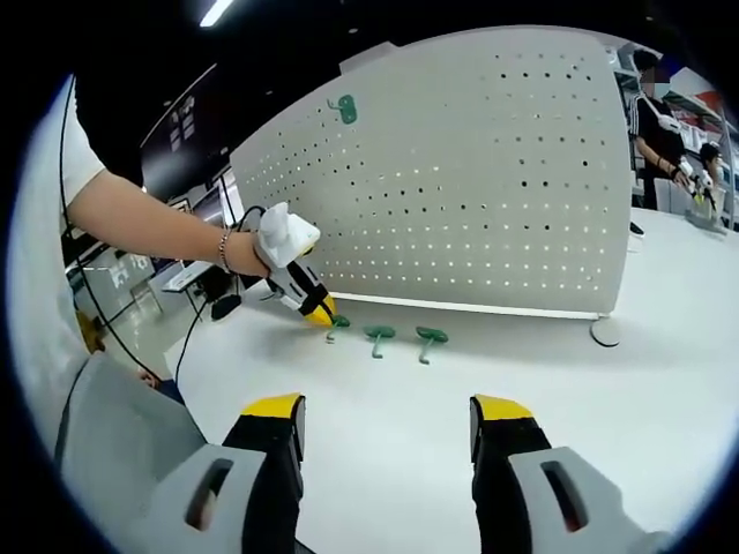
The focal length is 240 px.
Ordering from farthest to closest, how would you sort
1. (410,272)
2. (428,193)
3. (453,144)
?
(410,272)
(428,193)
(453,144)

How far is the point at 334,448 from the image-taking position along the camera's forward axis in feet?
0.642

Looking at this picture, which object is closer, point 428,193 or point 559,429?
point 559,429

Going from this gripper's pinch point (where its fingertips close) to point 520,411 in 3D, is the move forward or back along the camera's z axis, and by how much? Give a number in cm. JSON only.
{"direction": "back", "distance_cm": 4.5}

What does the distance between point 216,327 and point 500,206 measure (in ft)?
2.053

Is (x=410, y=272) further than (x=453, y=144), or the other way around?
(x=410, y=272)

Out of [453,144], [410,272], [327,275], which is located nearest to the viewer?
[453,144]

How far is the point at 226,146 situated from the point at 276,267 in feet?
1.778

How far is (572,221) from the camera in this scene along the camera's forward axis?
21.2 centimetres

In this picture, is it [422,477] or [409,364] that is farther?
[409,364]

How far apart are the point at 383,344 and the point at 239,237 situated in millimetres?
258

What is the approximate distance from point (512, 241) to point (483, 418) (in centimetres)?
24.0

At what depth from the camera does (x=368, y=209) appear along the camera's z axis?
346 millimetres

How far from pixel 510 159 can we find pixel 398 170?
141 mm

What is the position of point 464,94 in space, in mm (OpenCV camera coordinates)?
(91, -212, 200)

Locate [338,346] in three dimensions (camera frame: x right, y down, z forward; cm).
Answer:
(-6.4, 9.1, 34.2)

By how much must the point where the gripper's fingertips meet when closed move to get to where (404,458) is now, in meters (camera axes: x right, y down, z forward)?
(0.008, 0.099, 0.047)

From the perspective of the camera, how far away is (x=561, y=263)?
242 mm

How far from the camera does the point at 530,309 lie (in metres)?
0.293

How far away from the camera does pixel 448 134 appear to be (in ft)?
0.778

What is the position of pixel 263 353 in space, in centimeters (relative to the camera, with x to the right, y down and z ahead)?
(-19.9, 11.6, 36.1)

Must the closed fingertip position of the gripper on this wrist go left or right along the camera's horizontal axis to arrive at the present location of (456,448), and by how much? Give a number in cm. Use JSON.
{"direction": "right", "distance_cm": 5.3}

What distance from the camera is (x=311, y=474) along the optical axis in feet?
0.556

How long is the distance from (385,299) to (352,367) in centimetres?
15.3

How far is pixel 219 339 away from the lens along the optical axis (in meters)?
0.432

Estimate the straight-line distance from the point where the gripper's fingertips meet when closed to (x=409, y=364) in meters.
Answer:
0.161

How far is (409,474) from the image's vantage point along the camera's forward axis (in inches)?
6.25
